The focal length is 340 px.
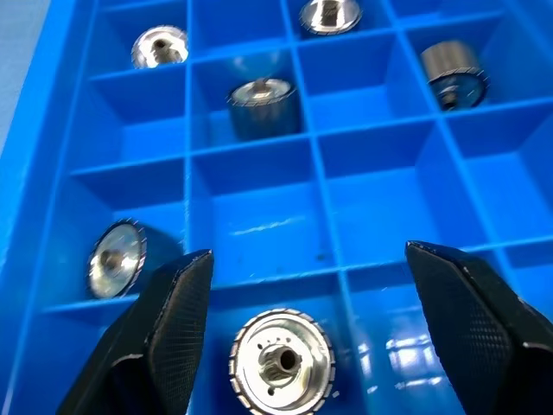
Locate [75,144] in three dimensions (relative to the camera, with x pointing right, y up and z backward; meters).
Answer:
(-0.086, 0.029, -0.146)

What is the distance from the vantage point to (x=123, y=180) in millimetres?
148

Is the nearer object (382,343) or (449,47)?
(382,343)

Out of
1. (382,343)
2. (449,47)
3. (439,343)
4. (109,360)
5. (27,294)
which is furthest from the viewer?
(449,47)

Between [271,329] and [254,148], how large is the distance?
0.072 m

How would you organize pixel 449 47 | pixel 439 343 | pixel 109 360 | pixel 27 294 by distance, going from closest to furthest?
pixel 109 360 → pixel 439 343 → pixel 27 294 → pixel 449 47

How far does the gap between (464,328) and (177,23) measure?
0.680 feet

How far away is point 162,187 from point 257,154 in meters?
0.047

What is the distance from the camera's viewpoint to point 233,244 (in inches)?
6.18

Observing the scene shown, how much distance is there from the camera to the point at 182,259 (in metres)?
0.094

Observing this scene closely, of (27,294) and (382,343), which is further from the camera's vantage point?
(382,343)

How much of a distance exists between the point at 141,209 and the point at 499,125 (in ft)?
0.554

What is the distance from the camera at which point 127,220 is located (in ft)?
0.446

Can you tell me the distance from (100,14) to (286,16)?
10.1cm

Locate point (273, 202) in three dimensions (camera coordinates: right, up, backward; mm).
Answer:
(-1, 4, -164)

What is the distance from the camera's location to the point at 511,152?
0.163 meters

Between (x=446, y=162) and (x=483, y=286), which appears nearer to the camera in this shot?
(x=483, y=286)

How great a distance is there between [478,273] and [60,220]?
13.7cm

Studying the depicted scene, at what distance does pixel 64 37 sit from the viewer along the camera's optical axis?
5.93 inches

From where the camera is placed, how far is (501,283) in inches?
2.82

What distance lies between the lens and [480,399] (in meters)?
0.068

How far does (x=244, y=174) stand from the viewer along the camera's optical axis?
15.6 cm

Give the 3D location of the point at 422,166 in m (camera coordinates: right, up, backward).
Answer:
(0.067, 0.020, -0.154)
